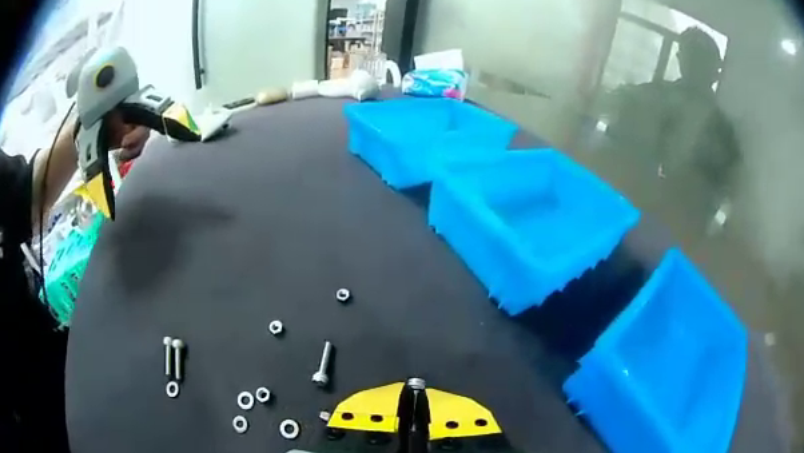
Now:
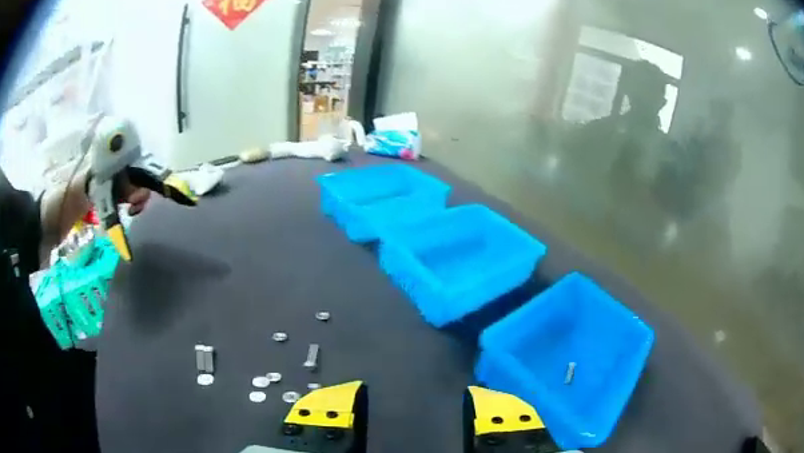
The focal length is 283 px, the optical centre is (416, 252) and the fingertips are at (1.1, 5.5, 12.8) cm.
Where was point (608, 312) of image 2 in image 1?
[708, 308]
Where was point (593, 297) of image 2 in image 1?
[696, 288]
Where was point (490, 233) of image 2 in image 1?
[571, 186]
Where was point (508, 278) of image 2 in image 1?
[598, 248]
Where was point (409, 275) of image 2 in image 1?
[477, 234]
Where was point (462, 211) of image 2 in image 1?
[532, 156]
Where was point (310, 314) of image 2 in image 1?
[327, 291]
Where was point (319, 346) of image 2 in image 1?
[334, 344]
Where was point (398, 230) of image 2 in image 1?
[457, 171]
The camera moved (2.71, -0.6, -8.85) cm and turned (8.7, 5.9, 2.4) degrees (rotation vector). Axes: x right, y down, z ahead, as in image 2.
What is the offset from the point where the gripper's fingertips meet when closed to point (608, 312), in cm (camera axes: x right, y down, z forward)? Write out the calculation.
Match in image 1: (708, 308)
Lens distortion: too large to triangulate
Depth by eye ~ 24.1 cm
Right of the camera ~ 20.0 cm
Down from the camera ~ 6.2 cm
From the fingertips = (right, down, depth) - fingertips = (20.0, 6.2, 24.1) - (1.1, 5.5, 12.8) = (18.9, 0.7, 11.3) cm
Between the fingers? no
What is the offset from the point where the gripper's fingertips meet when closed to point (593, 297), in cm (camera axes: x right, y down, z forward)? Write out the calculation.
Match in image 1: (696, 288)
Lens distortion: too large to triangulate
Depth by eye ~ 25.4 cm
Right of the camera ~ 18.7 cm
Down from the camera ~ 4.7 cm
From the fingertips = (right, down, depth) - fingertips = (18.7, 4.7, 25.4) - (1.1, 5.5, 12.8) = (17.6, -0.8, 12.6) cm
Between the fingers? no
